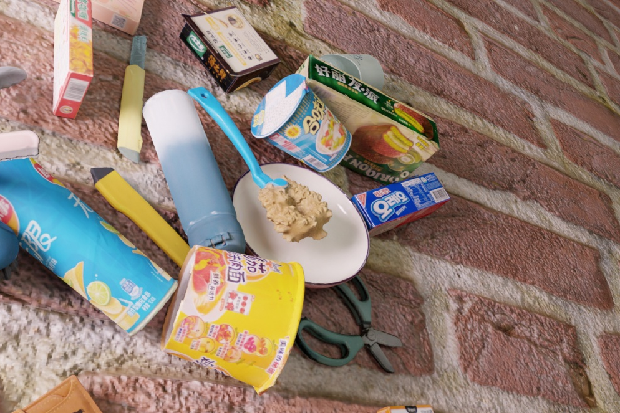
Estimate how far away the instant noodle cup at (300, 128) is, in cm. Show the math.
Edge pixels: (263, 98), (350, 145)
Physical size parallel to the image plane ≈ 13.1 cm
Apparent size = √((350 - 263)² + (145 - 98)²) = 99 px
Focal length ≈ 570 px
Depth = focal length · physical size / apparent size = 570 · 13.1 / 99 = 75.4 cm
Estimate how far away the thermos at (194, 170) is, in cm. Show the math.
Edge pixels: (163, 90), (219, 248)
Physical size parallel to the image plane ≈ 19.5 cm
Apparent size = √((219 - 163)² + (248 - 90)²) = 168 px
Depth = focal length · physical size / apparent size = 570 · 19.5 / 168 = 66.2 cm
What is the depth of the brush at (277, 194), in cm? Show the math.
Edge pixels: (202, 87), (303, 239)
Physical size parallel to the image plane ≈ 22.3 cm
Apparent size = √((303 - 202)² + (239 - 87)²) = 182 px
Depth = focal length · physical size / apparent size = 570 · 22.3 / 182 = 69.8 cm
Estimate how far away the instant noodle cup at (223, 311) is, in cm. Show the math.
Edge pixels: (298, 263), (257, 393)
Physical size parallel to the image plane ≈ 13.7 cm
Apparent size = √((298 - 257)² + (393 - 263)²) = 136 px
Depth = focal length · physical size / apparent size = 570 · 13.7 / 136 = 57.4 cm
